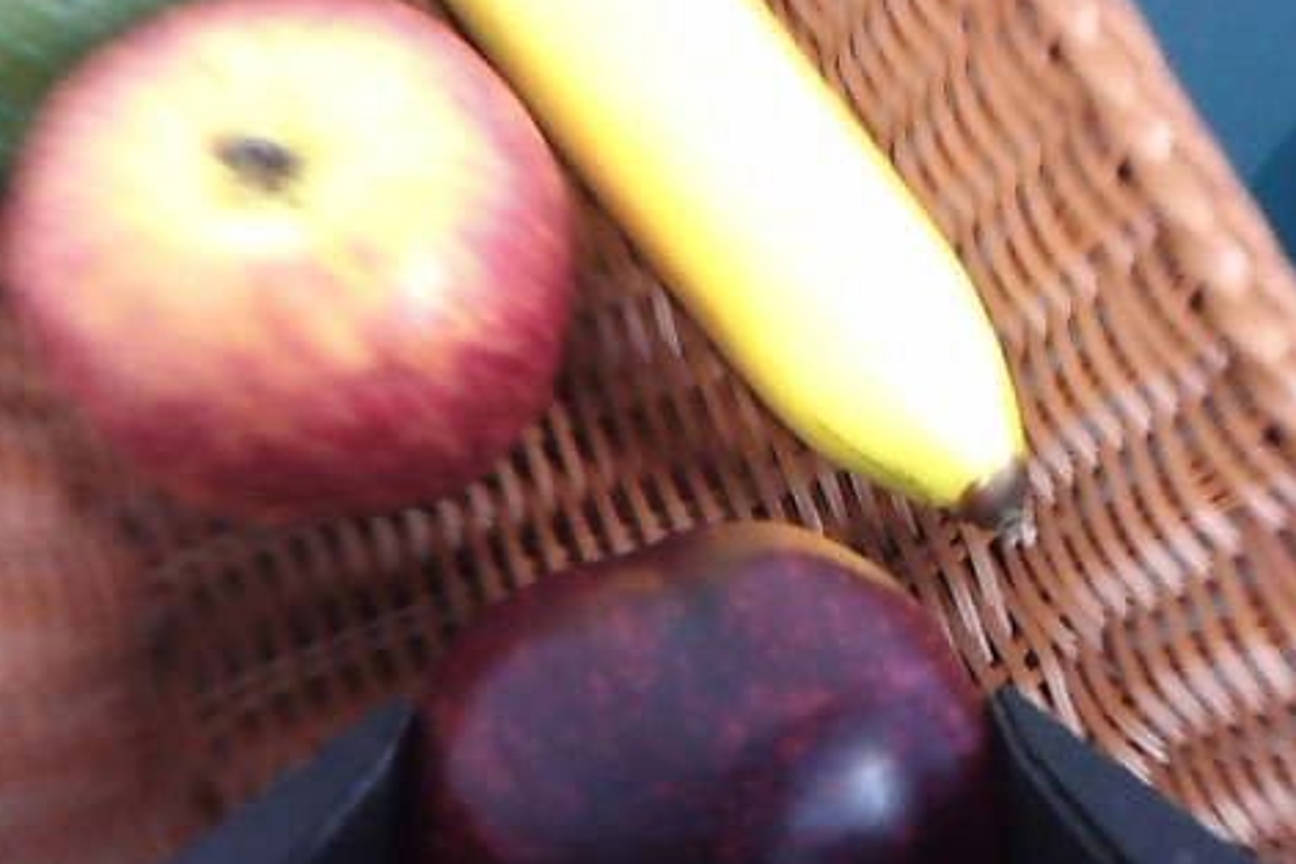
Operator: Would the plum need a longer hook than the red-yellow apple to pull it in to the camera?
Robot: no
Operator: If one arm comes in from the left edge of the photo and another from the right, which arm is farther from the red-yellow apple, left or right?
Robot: right
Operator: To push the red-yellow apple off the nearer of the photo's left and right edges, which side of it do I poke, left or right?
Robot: right
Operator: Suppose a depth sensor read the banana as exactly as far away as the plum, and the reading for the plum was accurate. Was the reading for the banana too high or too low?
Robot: too low
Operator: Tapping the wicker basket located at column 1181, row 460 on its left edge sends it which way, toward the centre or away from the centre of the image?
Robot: away from the centre
